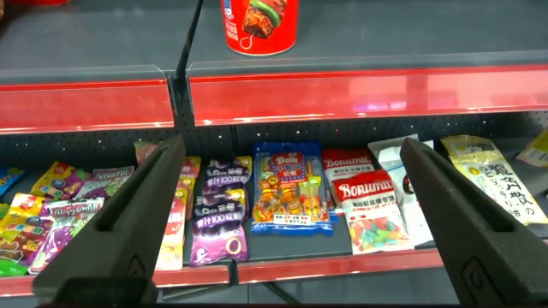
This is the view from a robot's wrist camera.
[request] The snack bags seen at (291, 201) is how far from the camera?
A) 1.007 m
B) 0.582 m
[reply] B)
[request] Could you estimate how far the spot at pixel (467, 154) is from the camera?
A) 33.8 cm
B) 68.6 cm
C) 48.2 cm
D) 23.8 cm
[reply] B)
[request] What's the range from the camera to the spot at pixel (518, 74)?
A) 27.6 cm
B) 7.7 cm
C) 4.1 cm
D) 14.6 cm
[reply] A)
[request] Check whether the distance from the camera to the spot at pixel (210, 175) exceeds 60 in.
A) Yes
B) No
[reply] B)
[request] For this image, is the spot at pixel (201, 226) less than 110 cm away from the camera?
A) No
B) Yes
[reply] B)
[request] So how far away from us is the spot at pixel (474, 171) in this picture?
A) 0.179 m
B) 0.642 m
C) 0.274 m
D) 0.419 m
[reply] B)
